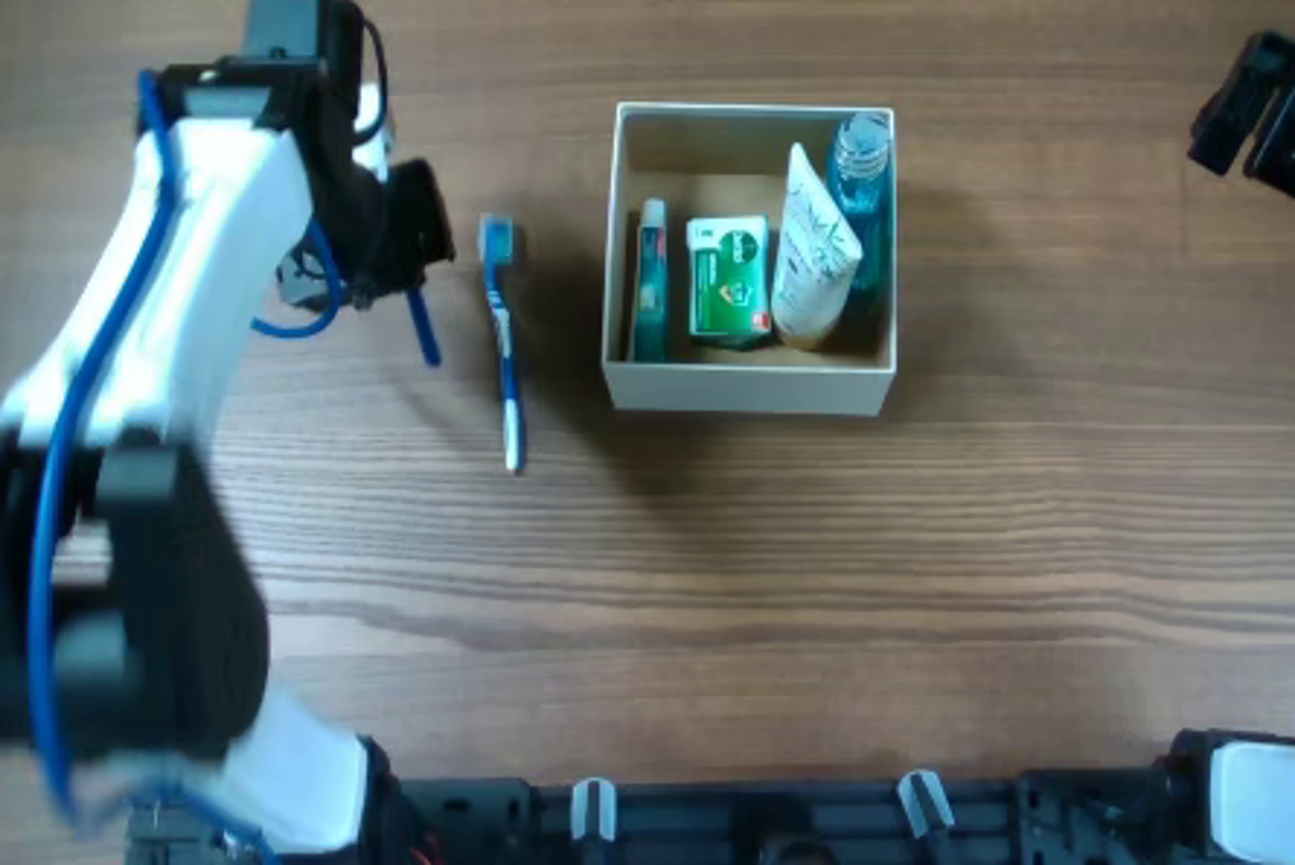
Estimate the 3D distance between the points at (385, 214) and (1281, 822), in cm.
55.5
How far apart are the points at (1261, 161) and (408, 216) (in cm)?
46.7
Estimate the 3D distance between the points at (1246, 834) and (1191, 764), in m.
0.07
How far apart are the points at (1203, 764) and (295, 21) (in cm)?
61.0
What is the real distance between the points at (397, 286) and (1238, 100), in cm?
47.7
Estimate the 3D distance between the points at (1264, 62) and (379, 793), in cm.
57.6
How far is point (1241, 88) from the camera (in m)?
0.62
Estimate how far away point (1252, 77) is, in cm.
62.3
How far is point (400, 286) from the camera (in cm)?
79.6
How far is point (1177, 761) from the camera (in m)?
0.72
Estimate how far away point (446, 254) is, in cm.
77.6
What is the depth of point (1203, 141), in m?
0.63
